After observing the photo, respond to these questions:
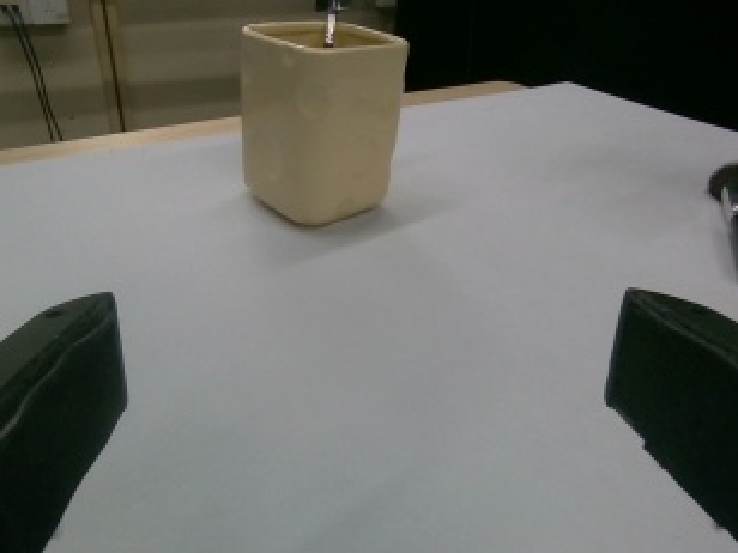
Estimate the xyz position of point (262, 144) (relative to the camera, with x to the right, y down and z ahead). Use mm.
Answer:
(-66, -81, 314)

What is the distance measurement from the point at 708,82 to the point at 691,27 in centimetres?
10.7

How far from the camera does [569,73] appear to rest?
4.162ft

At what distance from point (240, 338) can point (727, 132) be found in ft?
1.946

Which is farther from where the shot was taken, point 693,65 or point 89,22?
point 89,22

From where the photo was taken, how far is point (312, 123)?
0.939ft

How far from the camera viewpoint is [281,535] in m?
0.166

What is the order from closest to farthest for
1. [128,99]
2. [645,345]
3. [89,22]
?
[645,345]
[89,22]
[128,99]

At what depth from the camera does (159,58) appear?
138.3 cm

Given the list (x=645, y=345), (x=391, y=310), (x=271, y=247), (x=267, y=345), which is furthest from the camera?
(x=271, y=247)

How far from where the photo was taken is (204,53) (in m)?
1.459

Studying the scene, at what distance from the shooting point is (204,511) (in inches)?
6.64

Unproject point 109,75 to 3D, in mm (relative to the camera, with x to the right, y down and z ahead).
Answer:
(-689, -533, 1307)

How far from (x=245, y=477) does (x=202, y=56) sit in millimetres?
1522

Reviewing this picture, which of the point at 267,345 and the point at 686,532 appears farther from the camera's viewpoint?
the point at 267,345

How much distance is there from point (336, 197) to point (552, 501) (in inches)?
7.98

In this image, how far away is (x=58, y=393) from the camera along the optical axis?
0.219 ft

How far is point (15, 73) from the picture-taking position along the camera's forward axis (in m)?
1.154

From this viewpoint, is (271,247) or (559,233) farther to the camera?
(559,233)

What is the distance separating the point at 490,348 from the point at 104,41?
55.00 inches

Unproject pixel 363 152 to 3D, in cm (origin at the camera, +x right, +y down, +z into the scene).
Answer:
(-0.5, -7.6, 31.8)

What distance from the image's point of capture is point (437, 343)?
0.254 meters

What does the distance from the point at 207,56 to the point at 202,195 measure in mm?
1303
